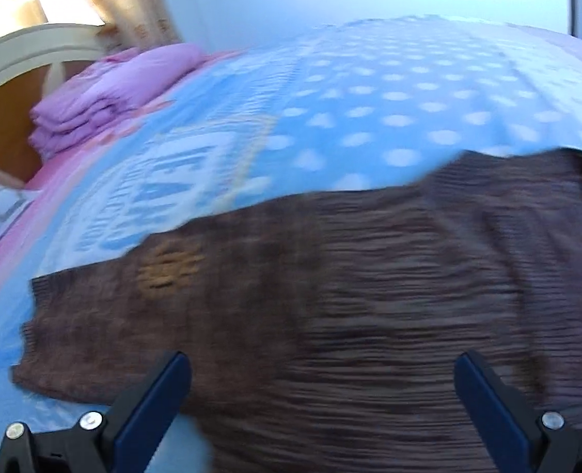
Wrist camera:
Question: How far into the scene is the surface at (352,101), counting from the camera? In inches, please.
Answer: Approximately 14.3 in

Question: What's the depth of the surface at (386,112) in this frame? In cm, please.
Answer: Approximately 32.2 cm

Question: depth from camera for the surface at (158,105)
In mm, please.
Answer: Approximately 658 mm

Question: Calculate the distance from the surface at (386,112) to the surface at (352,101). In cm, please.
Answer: Approximately 5.9 cm

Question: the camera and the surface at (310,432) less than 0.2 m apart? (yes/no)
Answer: Yes

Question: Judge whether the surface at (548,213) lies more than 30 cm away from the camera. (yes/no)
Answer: No

